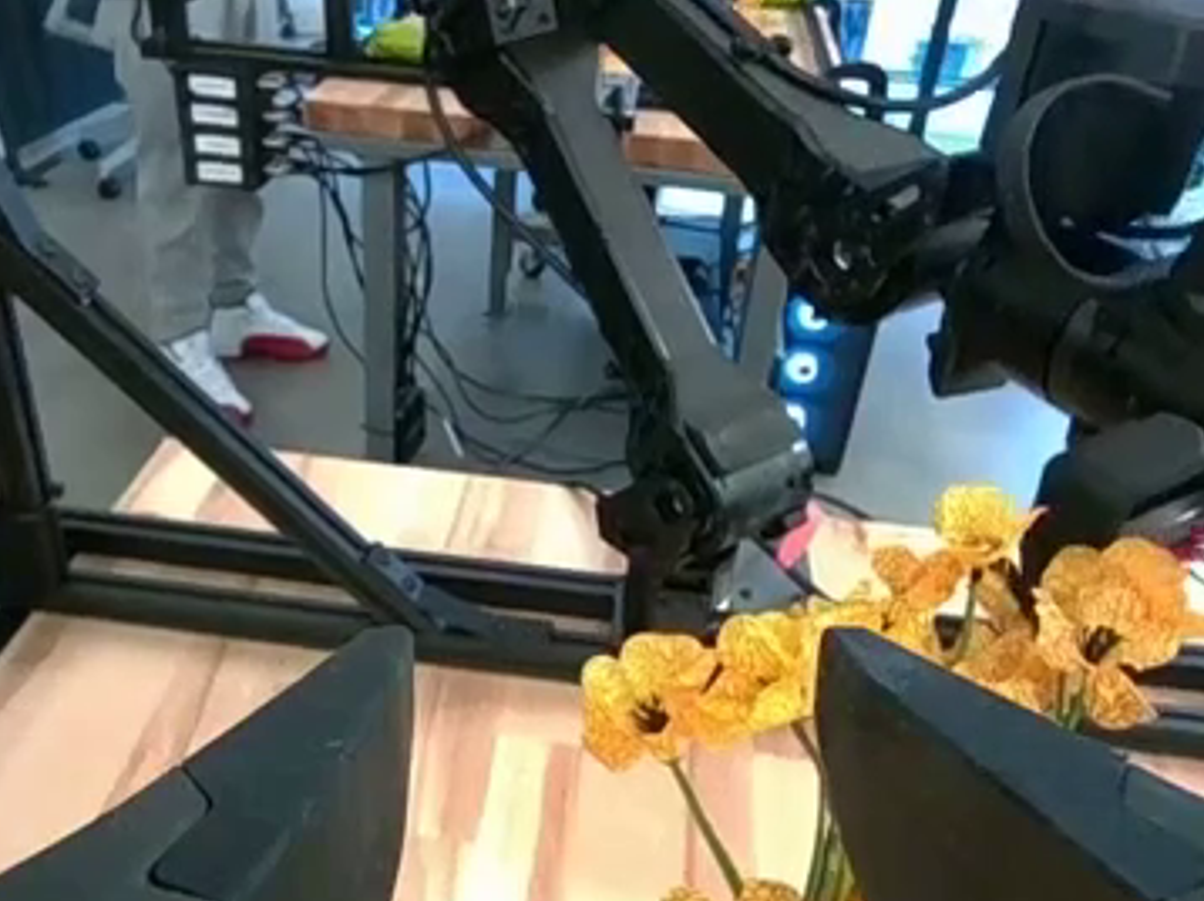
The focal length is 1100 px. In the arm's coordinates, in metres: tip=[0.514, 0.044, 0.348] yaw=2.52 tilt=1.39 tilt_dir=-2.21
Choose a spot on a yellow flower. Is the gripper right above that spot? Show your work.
Yellow flower: at (647, 687)
Where the gripper would land: below the image
Error right in the image: about 0.016 m
Error up in the image: about 0.083 m
Image right, in the arm's axes = (cos(yaw), sin(yaw)) = (cos(2.52), sin(2.52)) = (-0.813, 0.582)
Image up, in the arm's axes = (-sin(yaw), cos(yaw)) = (-0.582, -0.813)
Move = error right * image right + error up * image up = 0.016 * (-0.813, 0.582) + 0.083 * (-0.582, -0.813) = (-0.061, -0.058) m
New position = tip + move = (0.514, 0.044) + (-0.061, -0.058) = (0.453, -0.014) m
Distance to move = sqrt((-0.061)^2 + (-0.058)^2) = 0.084 m
Lined up (within 0.02 m)? 0.084 >= 0.02, so no
